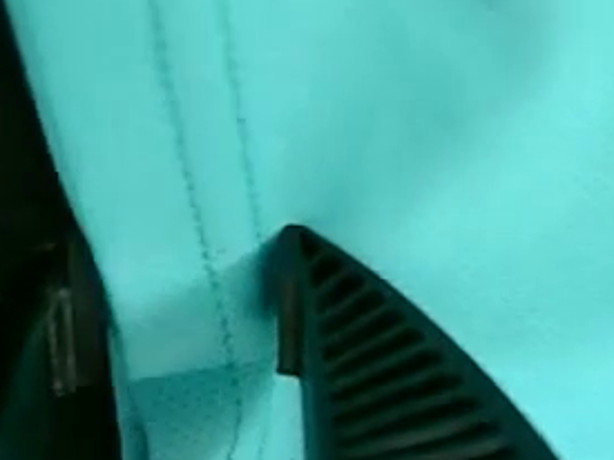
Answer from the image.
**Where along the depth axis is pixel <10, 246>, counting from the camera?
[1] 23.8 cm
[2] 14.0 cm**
2

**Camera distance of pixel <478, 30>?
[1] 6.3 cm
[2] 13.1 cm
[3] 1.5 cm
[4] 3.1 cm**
2

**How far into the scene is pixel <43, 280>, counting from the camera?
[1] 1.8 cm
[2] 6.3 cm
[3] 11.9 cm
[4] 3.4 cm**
3

